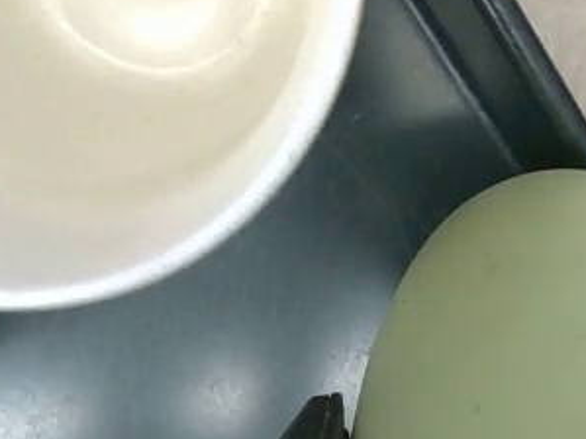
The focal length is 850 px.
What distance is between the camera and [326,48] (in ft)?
0.30

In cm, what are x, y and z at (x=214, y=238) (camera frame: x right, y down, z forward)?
(-0.9, 0.2, 9.9)

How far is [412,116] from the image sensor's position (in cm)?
19.6

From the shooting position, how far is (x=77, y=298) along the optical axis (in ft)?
0.33

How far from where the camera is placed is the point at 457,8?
0.18 m

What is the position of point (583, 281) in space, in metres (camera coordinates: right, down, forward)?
(0.037, 0.008, 0.106)

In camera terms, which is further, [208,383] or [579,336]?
[208,383]

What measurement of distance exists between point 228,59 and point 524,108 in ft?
0.20

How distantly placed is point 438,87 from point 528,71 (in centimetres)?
2.8

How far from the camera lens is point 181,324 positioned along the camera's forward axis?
0.695ft

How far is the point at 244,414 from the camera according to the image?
0.714 ft

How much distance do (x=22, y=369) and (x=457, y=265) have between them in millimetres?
132

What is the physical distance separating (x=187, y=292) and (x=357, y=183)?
4.9cm

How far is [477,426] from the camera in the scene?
9.2 cm

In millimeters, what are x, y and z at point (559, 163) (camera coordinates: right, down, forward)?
(58, -12, 181)

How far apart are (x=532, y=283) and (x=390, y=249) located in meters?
0.09

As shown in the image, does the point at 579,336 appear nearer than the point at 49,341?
Yes

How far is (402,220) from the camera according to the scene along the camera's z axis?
20.2cm

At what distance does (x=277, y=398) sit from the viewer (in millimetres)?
216

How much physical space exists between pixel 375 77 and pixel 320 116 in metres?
0.10
